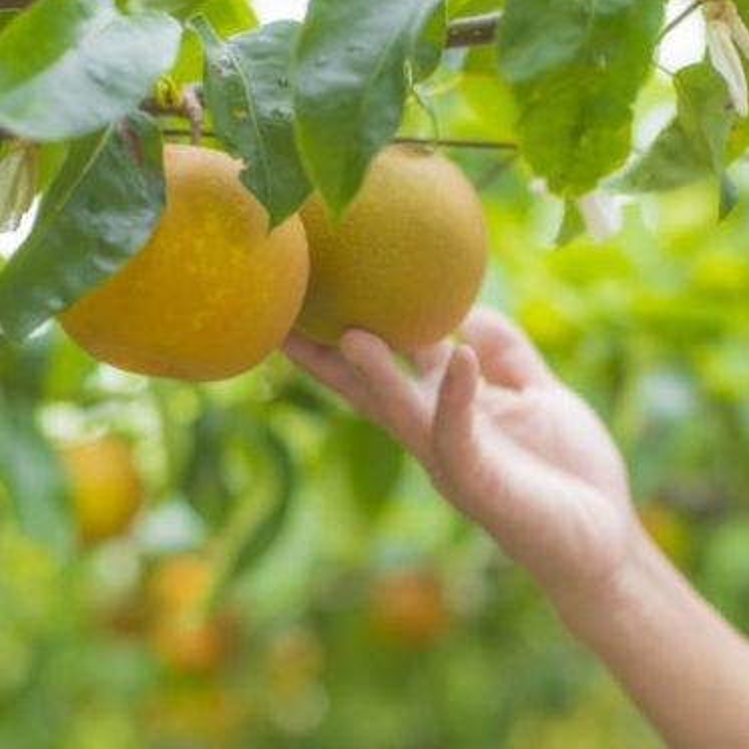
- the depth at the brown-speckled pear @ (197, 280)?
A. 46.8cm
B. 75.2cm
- B.
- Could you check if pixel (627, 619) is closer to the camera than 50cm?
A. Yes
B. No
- B.
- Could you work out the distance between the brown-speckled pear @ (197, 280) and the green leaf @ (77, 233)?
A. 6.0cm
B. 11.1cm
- A.
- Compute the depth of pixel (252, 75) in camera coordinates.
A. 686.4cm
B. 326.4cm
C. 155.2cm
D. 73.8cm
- D.
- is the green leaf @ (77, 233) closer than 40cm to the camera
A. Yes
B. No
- B.
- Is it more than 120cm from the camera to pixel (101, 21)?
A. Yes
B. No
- B.
